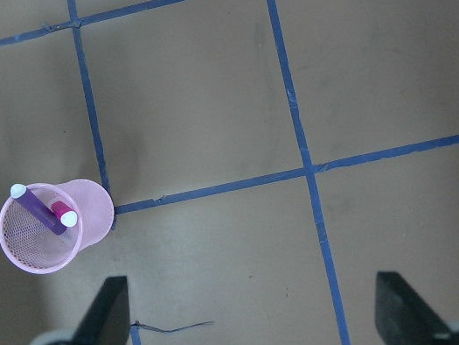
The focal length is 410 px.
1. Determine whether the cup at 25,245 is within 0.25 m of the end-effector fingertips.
No.
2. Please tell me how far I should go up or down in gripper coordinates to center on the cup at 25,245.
0.090 m down.
